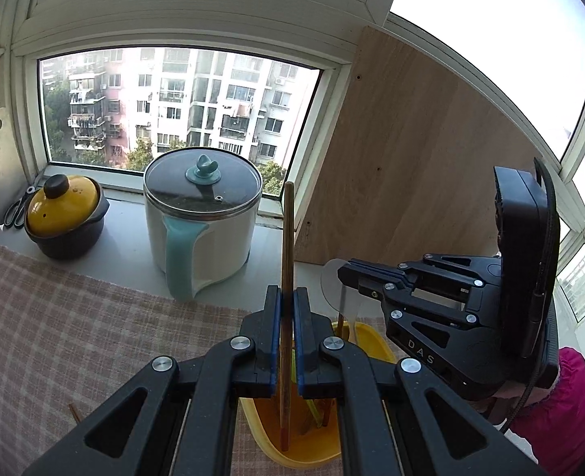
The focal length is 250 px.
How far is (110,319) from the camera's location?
274 millimetres

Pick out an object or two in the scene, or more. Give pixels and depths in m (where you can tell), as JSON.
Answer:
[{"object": "yellow container", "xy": [369, 335], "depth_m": 0.234}, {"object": "long wooden chopstick", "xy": [288, 225]}, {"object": "wooden board", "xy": [405, 156], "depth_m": 0.358}, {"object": "cloth", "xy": [61, 319]}, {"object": "yellow-lidded black pot", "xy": [65, 217]}]

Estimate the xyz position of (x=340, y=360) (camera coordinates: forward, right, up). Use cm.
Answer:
(7.3, 1.5, -3.9)

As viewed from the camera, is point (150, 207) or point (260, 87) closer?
point (150, 207)

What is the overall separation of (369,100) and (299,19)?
0.155m

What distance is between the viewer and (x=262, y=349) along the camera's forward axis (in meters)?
0.079

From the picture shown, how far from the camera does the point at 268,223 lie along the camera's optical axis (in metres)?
0.518

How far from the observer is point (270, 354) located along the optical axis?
0.253 ft

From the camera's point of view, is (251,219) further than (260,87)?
No

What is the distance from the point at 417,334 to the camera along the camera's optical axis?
0.119 metres

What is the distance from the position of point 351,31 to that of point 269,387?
39.9cm

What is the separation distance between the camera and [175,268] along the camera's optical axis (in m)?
0.259

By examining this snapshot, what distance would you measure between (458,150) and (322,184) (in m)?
0.259

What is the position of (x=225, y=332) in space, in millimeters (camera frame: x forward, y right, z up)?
(328, -93, -133)

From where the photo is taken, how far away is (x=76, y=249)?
0.300m

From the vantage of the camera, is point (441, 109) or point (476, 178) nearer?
point (441, 109)

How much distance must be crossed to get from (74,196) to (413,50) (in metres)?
0.566

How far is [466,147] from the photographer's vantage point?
0.348 m
